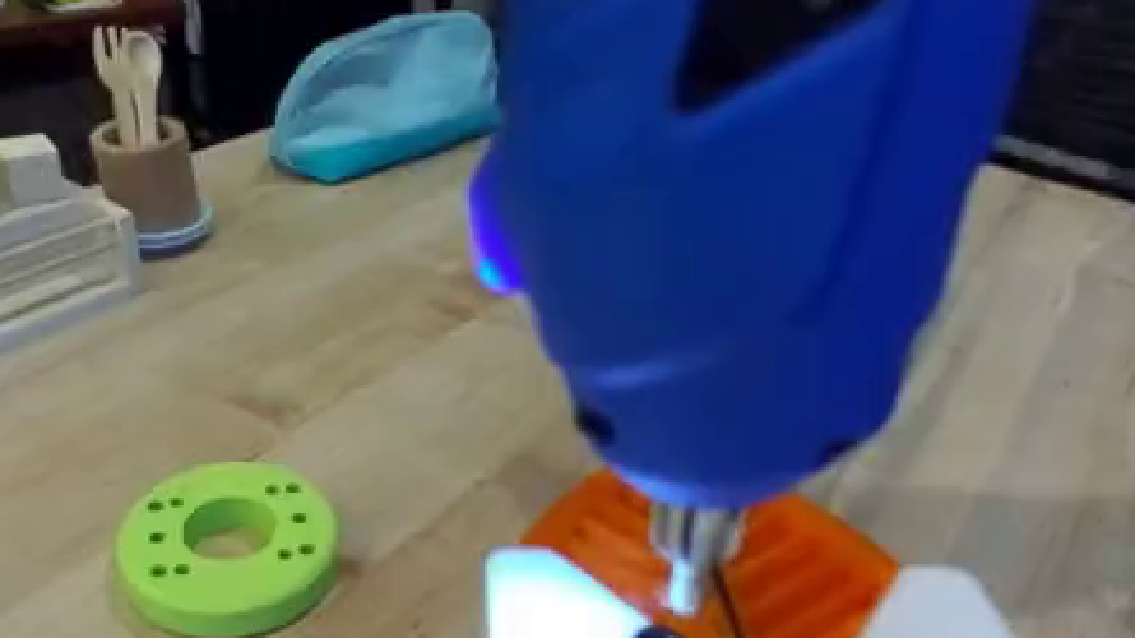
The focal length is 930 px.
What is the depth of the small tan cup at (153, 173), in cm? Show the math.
Real size ~ 5.4 cm
Edge pixels: (103, 184), (191, 166)
Size in pixels = sqrt((191 - 103)**2 + (184 - 166)**2) = 90 px
Depth = focal length * real size / size in pixels = 930 * 5.4 / 90 = 55.8 cm
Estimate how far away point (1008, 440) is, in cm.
49.8
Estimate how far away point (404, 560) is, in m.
0.399
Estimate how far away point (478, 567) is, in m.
0.397
